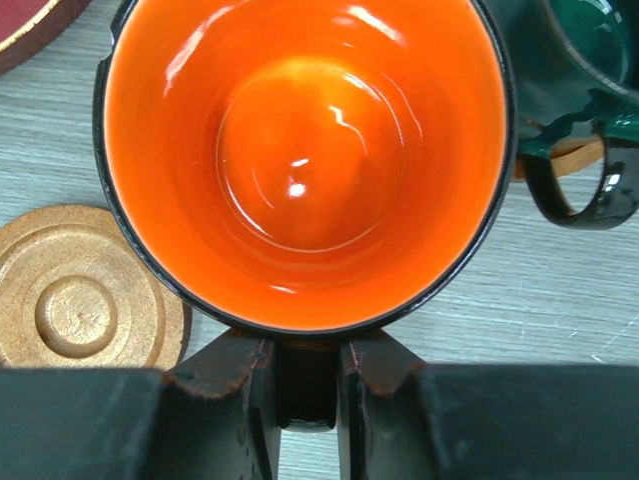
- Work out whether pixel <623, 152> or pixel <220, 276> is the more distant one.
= pixel <623, 152>
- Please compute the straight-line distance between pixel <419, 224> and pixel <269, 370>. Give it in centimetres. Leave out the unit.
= 5.1
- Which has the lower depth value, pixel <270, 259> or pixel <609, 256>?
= pixel <270, 259>
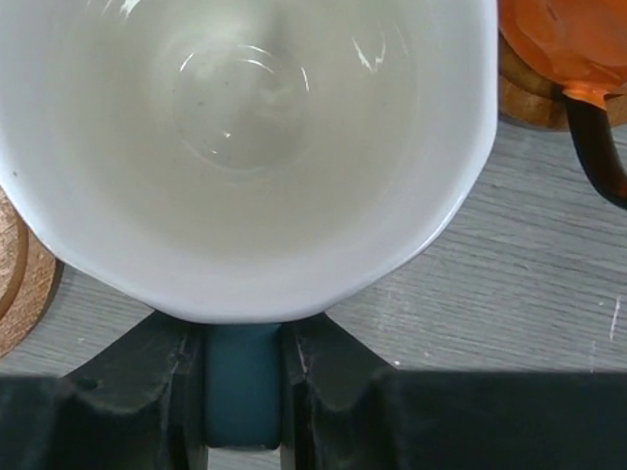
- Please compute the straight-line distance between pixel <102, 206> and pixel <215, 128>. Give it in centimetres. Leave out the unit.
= 3.4
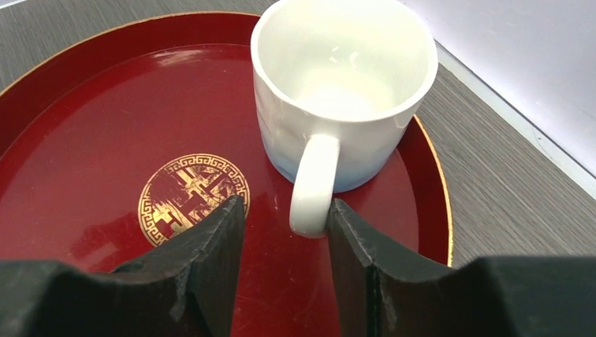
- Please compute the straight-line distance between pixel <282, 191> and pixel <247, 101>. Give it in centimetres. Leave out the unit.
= 7.8
